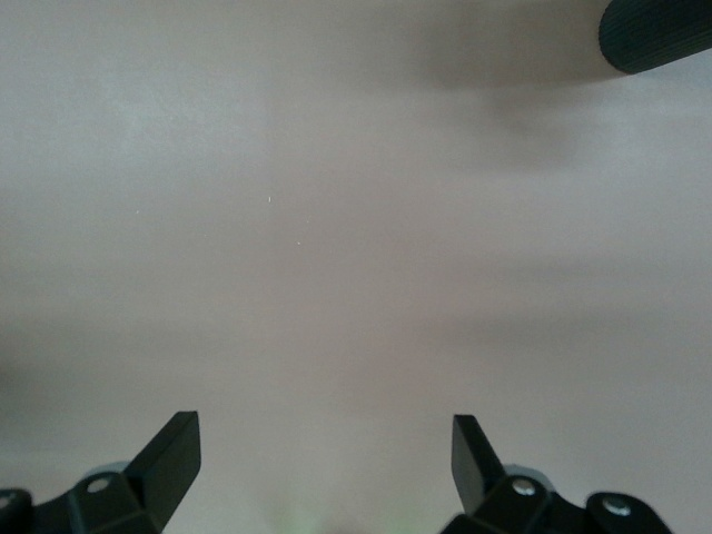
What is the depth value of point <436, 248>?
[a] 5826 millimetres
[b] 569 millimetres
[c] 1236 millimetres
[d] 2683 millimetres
b
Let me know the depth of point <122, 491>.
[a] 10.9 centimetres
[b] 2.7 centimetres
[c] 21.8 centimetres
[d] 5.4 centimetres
a
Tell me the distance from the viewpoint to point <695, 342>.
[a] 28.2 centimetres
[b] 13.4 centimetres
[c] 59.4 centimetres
c
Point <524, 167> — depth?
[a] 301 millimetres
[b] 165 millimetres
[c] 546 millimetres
c
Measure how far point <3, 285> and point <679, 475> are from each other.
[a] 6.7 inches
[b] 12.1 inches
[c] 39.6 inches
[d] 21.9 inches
c
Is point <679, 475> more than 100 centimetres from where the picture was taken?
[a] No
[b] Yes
a
